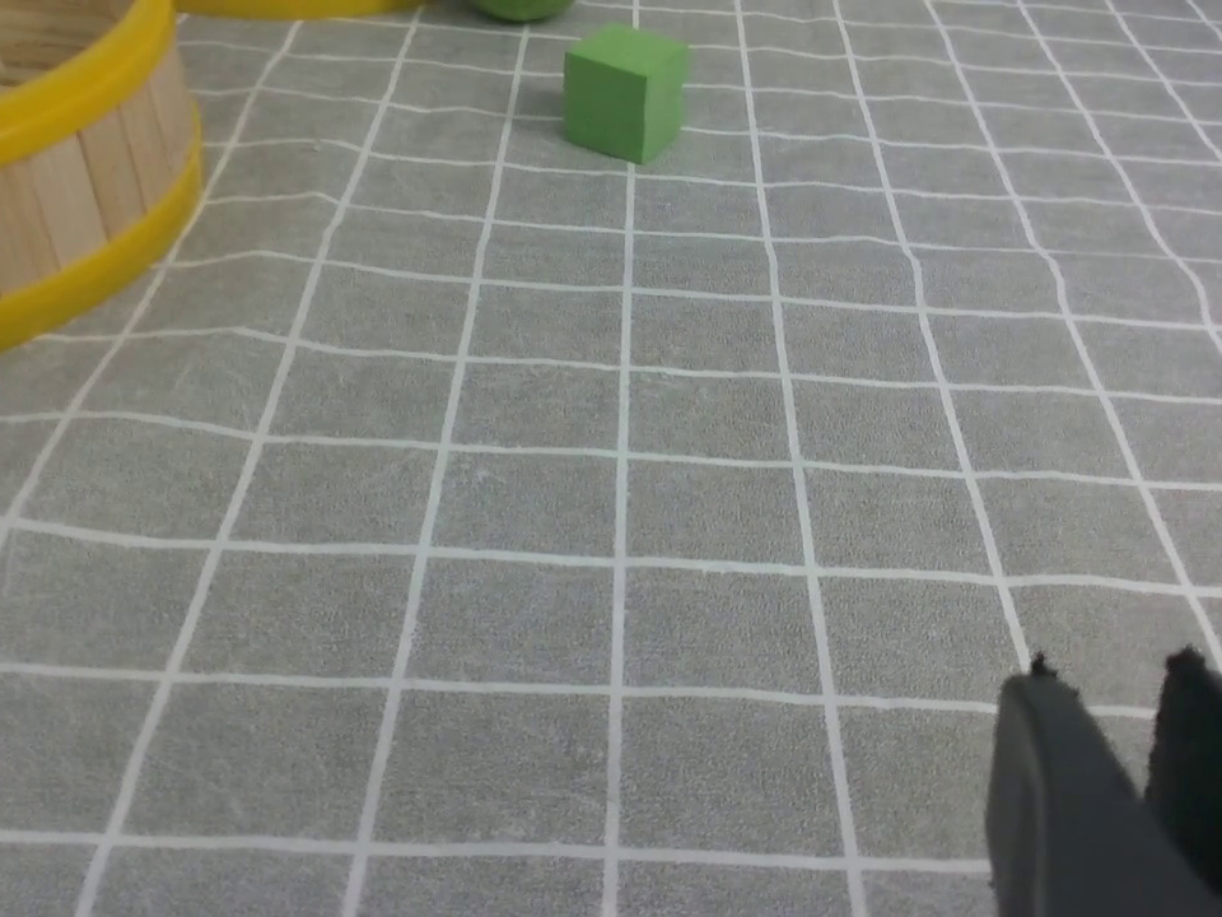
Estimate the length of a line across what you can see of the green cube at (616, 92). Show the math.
Real span ≈ 4.4 cm
Endpoints: (564, 87), (682, 99)
Apparent span = √((682 - 564)² + (99 - 87)²) = 119 px
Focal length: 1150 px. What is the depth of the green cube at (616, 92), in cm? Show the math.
Distance = focal length · real span / apparent span = 1150 · 4.4 / 119 = 42.5 cm
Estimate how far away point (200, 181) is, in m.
0.392
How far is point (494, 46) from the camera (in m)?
0.501
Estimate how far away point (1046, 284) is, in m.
0.394
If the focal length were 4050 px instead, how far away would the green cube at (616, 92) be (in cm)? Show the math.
Distance = focal length · real span / apparent span = 4050 · 4.4 / 119 = 149.7 cm
